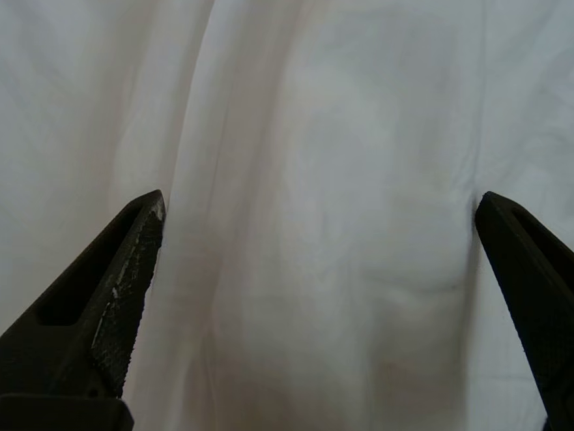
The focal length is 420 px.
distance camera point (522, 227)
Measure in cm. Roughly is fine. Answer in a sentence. I'd estimate 11 cm.
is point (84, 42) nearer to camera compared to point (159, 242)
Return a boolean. False
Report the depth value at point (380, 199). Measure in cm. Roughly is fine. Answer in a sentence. The camera is 11 cm from point (380, 199).
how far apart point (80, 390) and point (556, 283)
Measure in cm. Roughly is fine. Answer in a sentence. It's about 9 cm.
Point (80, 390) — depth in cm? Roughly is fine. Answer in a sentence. Point (80, 390) sits about 7 cm away.
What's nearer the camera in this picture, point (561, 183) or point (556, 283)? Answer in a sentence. Point (556, 283) is in front.
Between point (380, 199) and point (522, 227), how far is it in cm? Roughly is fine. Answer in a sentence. My estimate is 4 cm.
